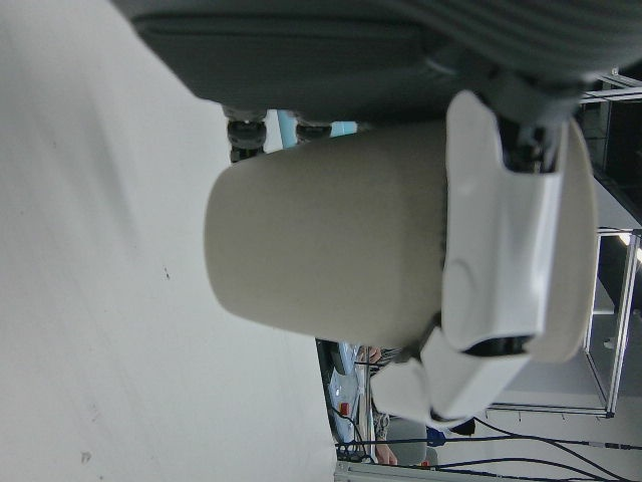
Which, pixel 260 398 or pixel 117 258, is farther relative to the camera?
pixel 260 398

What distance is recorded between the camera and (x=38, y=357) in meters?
0.257

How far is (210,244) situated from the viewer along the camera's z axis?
0.139 metres

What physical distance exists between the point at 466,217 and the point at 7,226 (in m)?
0.248

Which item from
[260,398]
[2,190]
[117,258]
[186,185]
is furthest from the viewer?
[260,398]

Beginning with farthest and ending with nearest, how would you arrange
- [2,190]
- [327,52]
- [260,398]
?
[260,398], [2,190], [327,52]

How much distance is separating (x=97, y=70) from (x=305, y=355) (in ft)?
1.675

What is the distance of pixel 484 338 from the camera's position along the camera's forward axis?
8.4 cm

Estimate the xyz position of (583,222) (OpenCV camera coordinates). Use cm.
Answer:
(5.2, -0.3, 9.2)

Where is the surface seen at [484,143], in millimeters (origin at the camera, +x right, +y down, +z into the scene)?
(26, -16, 75)

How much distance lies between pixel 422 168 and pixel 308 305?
46 mm

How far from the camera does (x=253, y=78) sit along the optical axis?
0.288 feet

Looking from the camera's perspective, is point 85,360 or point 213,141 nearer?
point 85,360

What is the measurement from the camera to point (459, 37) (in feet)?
0.212

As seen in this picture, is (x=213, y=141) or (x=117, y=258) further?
(x=213, y=141)

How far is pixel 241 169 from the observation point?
0.140 meters

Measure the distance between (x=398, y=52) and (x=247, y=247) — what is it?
7.2 centimetres

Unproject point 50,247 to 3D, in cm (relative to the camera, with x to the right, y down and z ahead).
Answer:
(-15.6, 0.5, 26.6)

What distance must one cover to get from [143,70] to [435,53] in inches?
13.07

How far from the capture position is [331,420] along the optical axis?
1046 millimetres

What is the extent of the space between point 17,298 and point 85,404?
0.277 feet

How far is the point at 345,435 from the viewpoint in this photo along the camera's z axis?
109.2 cm

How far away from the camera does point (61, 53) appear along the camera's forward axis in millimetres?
278
